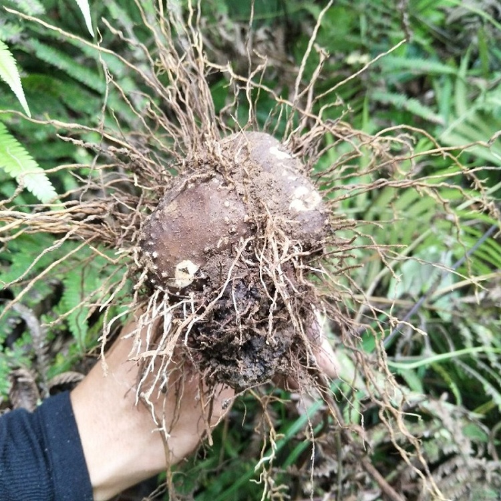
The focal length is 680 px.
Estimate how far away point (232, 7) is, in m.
0.500
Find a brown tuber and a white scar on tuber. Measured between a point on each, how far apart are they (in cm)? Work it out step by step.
Brown tuber: at (239, 258), depth ≈ 35.8 cm
White scar on tuber: at (304, 200), depth ≈ 37.1 cm
Offset in the image plane ≈ 4.8 cm
Depth offset = 37.1 - 35.8 = 1.3 cm
Distance = √(offset in the image plane² + depth offset²) = √(4.8² + 1.3²) = 5.0 cm
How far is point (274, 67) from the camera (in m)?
0.525
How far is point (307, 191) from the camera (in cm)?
37.3
